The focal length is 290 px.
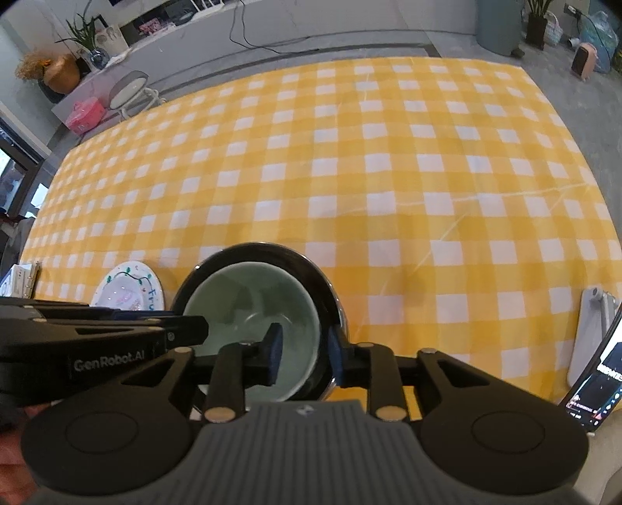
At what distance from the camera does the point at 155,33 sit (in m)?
1.225

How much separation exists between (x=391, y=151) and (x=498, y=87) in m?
0.257

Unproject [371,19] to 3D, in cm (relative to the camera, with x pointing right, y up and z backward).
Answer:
(33.4, 123.0, -108.8)

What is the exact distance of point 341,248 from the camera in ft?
0.934

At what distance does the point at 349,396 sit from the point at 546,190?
1.054ft

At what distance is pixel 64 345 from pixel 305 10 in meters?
1.632

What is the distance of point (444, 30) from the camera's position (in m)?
1.052

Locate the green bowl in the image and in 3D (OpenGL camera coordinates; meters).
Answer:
(249, 303), at (-0.035, -0.027, -0.176)

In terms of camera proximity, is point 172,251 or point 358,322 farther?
point 172,251

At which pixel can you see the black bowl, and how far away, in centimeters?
[311,268], 16.0 centimeters

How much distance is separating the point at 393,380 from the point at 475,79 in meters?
0.495

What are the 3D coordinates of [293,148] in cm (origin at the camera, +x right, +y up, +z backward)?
(-1.7, 14.1, -35.2)

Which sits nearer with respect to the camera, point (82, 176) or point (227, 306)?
point (227, 306)

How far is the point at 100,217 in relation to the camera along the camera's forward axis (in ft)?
1.309

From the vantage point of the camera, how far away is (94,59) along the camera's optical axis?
47.46 inches

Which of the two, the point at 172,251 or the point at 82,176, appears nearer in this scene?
the point at 172,251

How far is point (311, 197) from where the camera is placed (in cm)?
31.6

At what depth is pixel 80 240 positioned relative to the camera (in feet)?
1.293

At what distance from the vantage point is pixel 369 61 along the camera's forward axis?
0.406 metres
